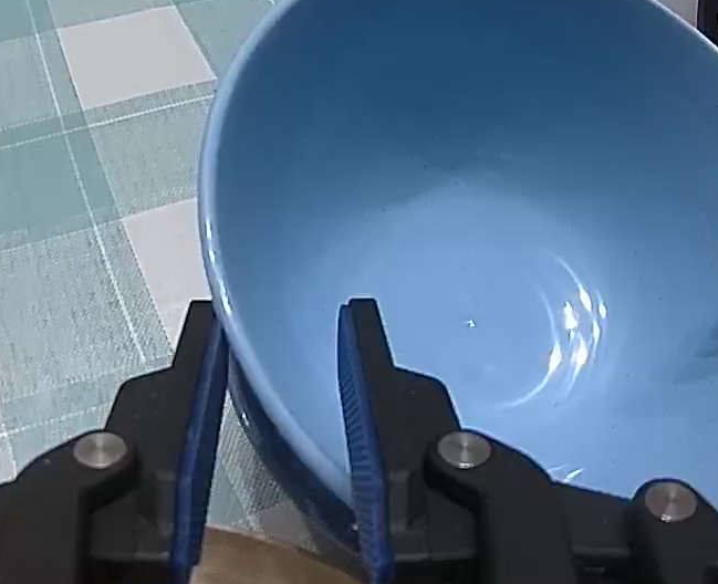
What depth would a depth sensor at the camera report for the surface at (641, 167)? Use a full sentence.
The distance from the camera to the surface at (641, 167) comes out to 8.0 inches.
Need to know the nearer one: the surface at (440, 582) or the surface at (361, 6). Use a full sentence.
In the comparison between the surface at (440, 582) and the surface at (361, 6), the closer to the camera is the surface at (440, 582).
Depth to the surface at (479, 344), please. Use a full sentence.
The depth of the surface at (479, 344) is 8.1 inches.
Is the distance from the camera to the surface at (11, 207) smaller than the distance from the camera to the surface at (277, 522)? Yes or no?
No
Estimate the distance from the camera to the surface at (698, 267). Use a full sentence.
The estimated depth of the surface at (698, 267) from the camera is 7.6 inches.
